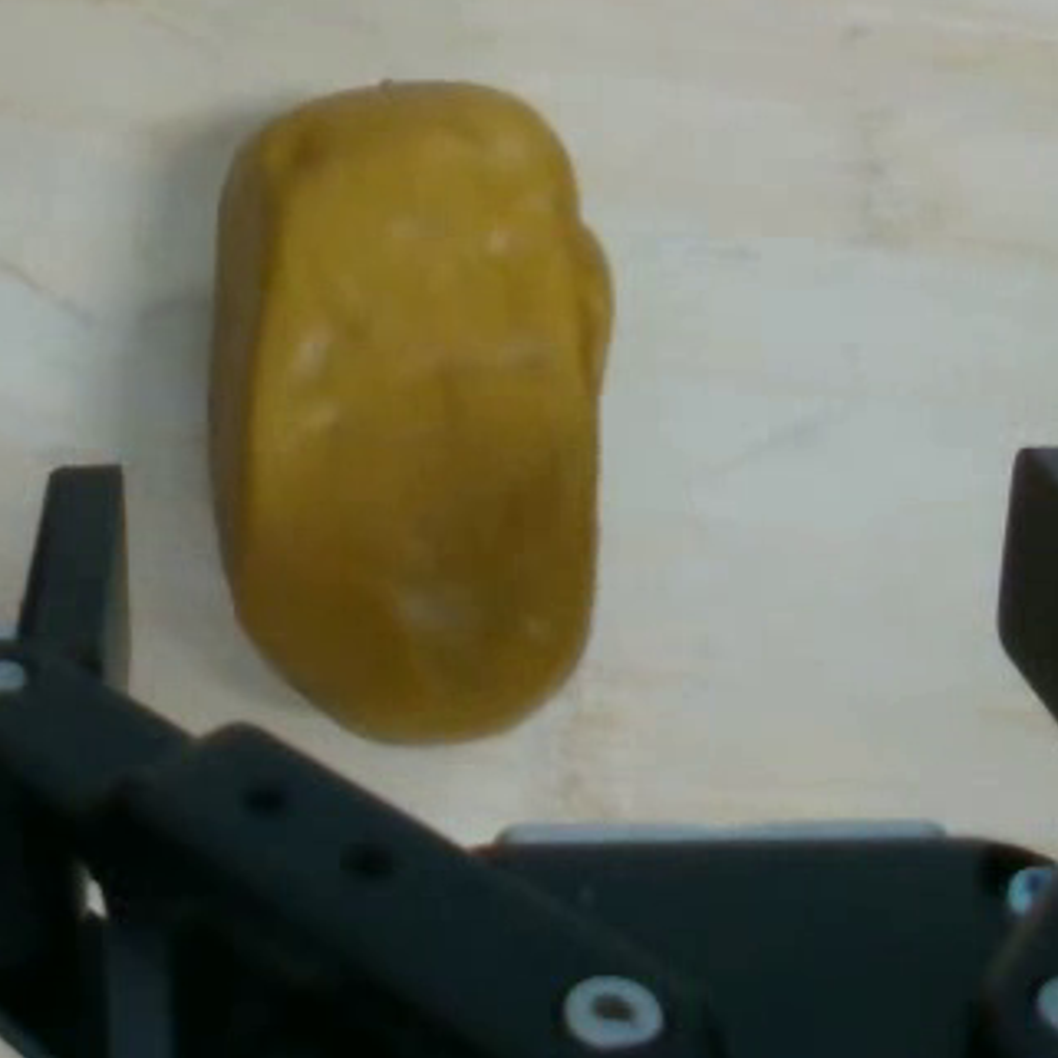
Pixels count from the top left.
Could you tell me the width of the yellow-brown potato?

5.3 cm

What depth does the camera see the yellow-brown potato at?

26.4 cm

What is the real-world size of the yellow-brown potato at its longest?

9.1 cm

